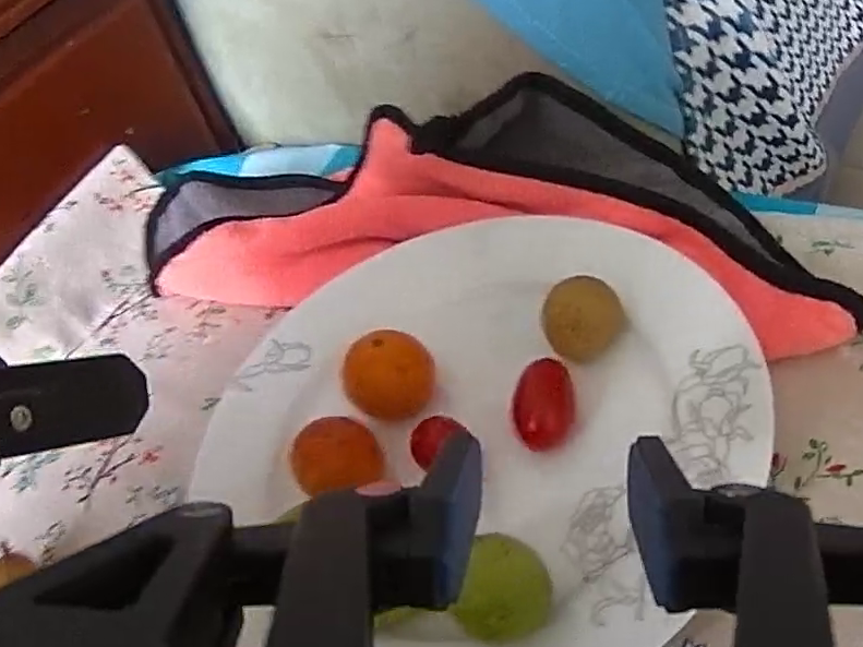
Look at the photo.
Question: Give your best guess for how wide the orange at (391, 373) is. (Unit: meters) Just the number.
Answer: 0.03

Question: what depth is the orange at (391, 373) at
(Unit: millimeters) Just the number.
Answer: 274

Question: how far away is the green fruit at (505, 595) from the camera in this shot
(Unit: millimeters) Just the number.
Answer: 201

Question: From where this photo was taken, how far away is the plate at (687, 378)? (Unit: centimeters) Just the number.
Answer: 26

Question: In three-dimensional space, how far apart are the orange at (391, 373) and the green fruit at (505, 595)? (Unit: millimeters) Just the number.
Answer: 98

